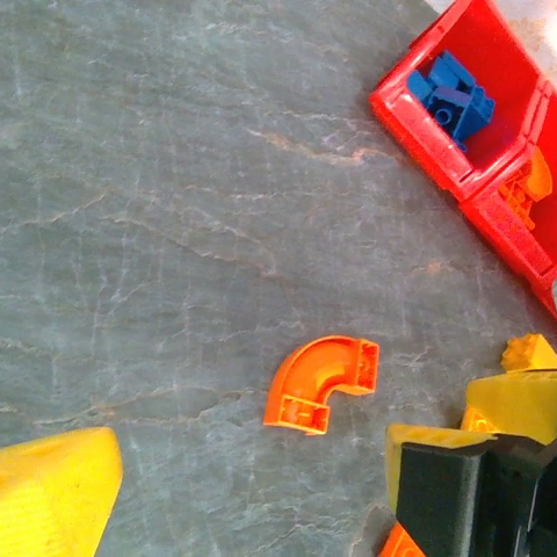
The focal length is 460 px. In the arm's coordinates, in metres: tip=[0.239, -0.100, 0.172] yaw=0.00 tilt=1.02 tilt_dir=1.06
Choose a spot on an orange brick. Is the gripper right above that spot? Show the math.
Orange brick: at (532, 179)
Where the gripper would land: (130, 457)
Offset right in the picture ≈ 0.332 m
Offset up in the picture ≈ 0.264 m
Picture right, in the arm's axes = (cos(yaw), sin(yaw)) = (cos(0.00), sin(0.00)) = (1.000, 0.000)
Picture up, in the arm's axes = (-sin(yaw), cos(yaw)) = (0.000, 1.000)
Move = offset right × picture right + offset up × picture up = 0.332 × (1.000, 0.000) + 0.264 × (0.000, 1.000) = (0.332, 0.264) m
Target = tip + move = (0.239, -0.100) + (0.332, 0.264) = (0.571, 0.164) m
Length of the move = √(0.332² + 0.264²) = 0.424 m
Lined up (within 0.02 m)? 0.424 ≥ 0.02, so no
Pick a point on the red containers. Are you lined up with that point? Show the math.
Red containers: at (478, 174)
Where the gripper would land: (130, 457)
Offset right in the picture ≈ 0.233 m
Offset up in the picture ≈ 0.226 m
Picture right, in the arm's axes = (cos(yaw), sin(yaw)) = (cos(0.00), sin(0.00)) = (1.000, 0.000)
Picture up, in the arm's axes = (-sin(yaw), cos(yaw)) = (0.000, 1.000)
Move = offset right × picture right + offset up × picture up = 0.233 × (1.000, 0.000) + 0.226 × (0.000, 1.000) = (0.233, 0.226) m
Target = tip + move = (0.239, -0.100) + (0.233, 0.226) = (0.472, 0.126) m
Length of the move = √(0.233² + 0.226²) = 0.325 m
Lined up (within 0.02 m)? 0.325 ≥ 0.02, so no
